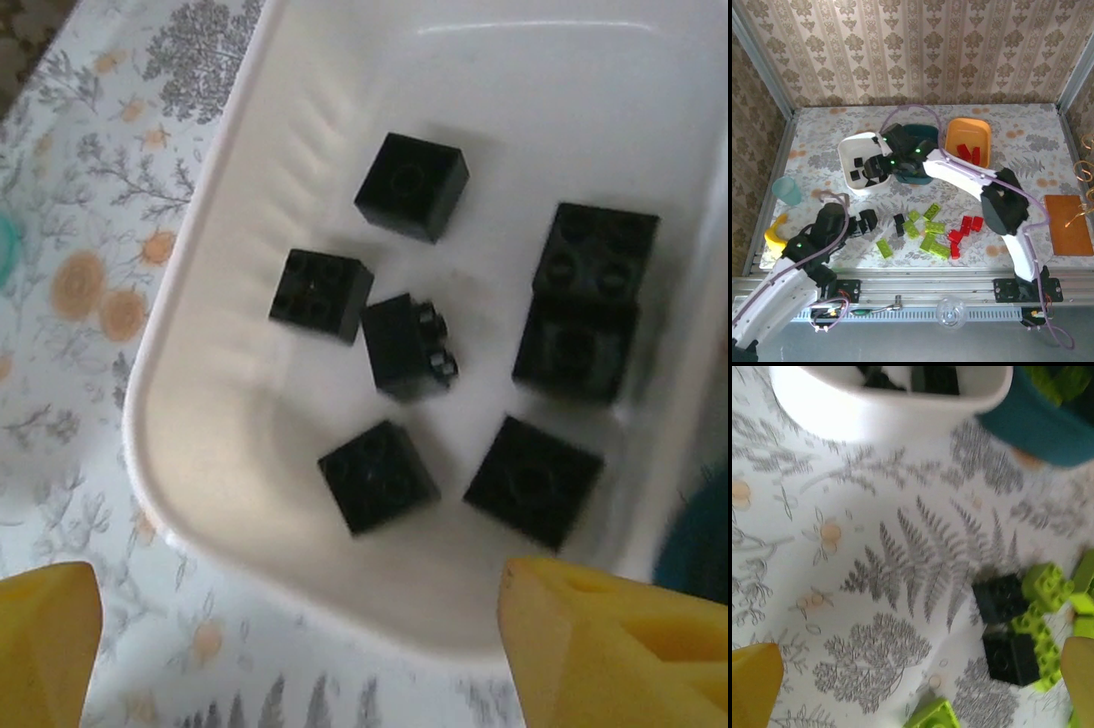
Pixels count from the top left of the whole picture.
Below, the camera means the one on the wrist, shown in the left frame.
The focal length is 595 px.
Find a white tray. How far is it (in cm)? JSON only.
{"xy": [200, 500], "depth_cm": 21.0}
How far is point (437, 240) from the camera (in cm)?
23.7
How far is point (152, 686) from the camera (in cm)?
25.2
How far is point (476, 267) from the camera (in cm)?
22.8
